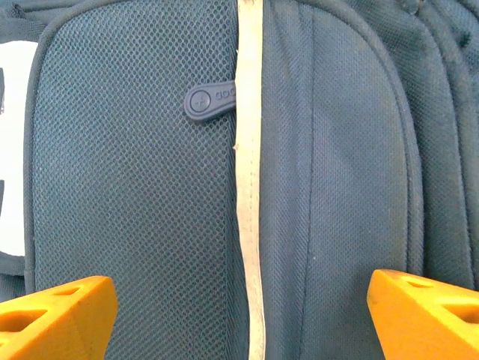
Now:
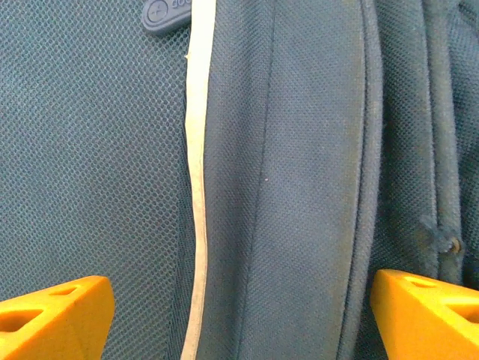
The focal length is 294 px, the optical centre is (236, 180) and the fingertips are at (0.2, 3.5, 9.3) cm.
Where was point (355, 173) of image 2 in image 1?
[402, 256]
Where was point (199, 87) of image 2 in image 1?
[248, 175]
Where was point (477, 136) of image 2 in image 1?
out of view
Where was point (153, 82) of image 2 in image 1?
[194, 162]
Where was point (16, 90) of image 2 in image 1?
[59, 168]
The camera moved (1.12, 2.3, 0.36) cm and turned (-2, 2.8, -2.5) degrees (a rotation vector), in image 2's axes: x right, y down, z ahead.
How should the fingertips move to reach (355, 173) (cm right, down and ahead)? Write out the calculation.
Same point in image 1: (402, 256)
Lens distortion: small
With the camera's turn undone = (402, 256) rotated by (2, -2.8, 2.5) degrees = (379, 250)
Shift in y = 250 - 173 = 77 px
Pixels from centre = 250 - 180 = 70 px
Depth = (focal length · move down - pixels from centre · move ahead) / shift = (294 · 2.3 - 70 · 0.36) / 77 = (676.2 - 25.2) / 77 = 651 / 77 = 8.5 cm
Right of the camera = (x - centre x) · depth / focal length = (355 - 236) · 8.5 / 294 = 3.4 cm
Down from the camera = (y - centre y) · depth / focal length = (173 - 180) · 8.5 / 294 = -0.2 cm
Offset = (right, down, depth) - fingertips = (3.4, -0.2, 8.5) - (0.2, 3.5, 9.3) = (3.2, -3.7, -0.8) cm
If I closed now, would that point be between the fingertips? no
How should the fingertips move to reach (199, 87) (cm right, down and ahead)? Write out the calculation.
Same point in image 1: (248, 175)
Lens distortion: small
With the camera's turn undone = (248, 175) rotated by (2, -2.8, 2.5) degrees = (234, 165)
Shift in y = 165 - 87 = 78 px
Pixels from centre = 165 - 180 = -15 px
Depth = (focal length · move down - pixels from centre · move ahead) / shift = (294 · 2.3 - (-15) · 0.36) / 78 = (676.2 - (-5.4)) / 78 = 681.6 / 78 = 8.7 cm
Right of the camera = (x - centre x) · depth / focal length = (199 - 236) · 8.7 / 294 = -1.1 cm
Down from the camera = (y - centre y) · depth / focal length = (87 - 180) · 8.7 / 294 = -2.8 cm
Offset = (right, down, depth) - fingertips = (-1.1, -2.8, 8.7) - (0.2, 3.5, 9.3) = (-1.3, -6.3, -0.6) cm
If I closed now, would that point be between the fingertips? no
